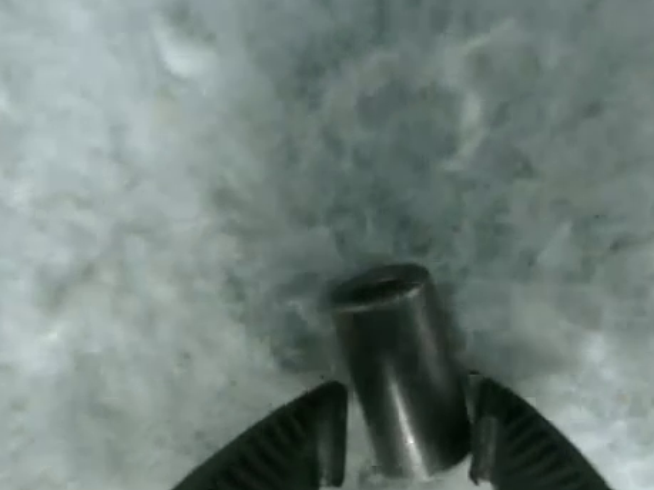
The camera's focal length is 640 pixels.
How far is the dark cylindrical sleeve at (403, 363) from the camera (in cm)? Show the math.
Real span ≈ 3.7 cm
Edge pixels: (373, 268), (439, 471)
Apparent span = √((439 - 373)² + (471 - 268)²) = 213 px
Depth = focal length × real span / apparent span = 640 × 3.7 / 213 = 11.1 cm
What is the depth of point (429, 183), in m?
0.111
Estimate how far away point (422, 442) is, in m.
0.108
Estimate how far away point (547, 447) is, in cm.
10.4
